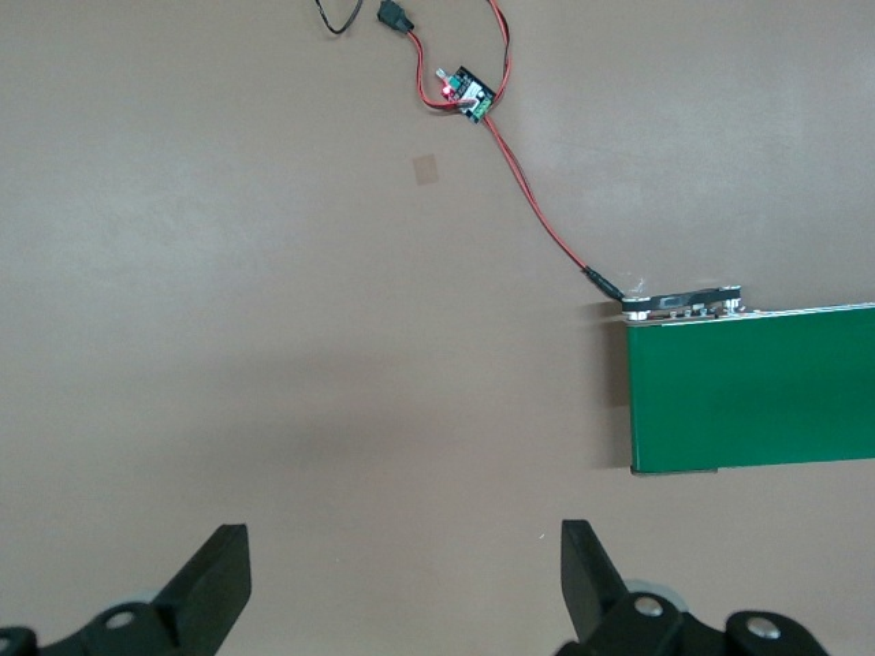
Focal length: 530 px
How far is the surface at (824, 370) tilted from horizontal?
2 degrees.
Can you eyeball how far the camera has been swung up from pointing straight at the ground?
9 degrees.
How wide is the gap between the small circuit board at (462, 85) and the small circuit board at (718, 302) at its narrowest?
23.1 centimetres.
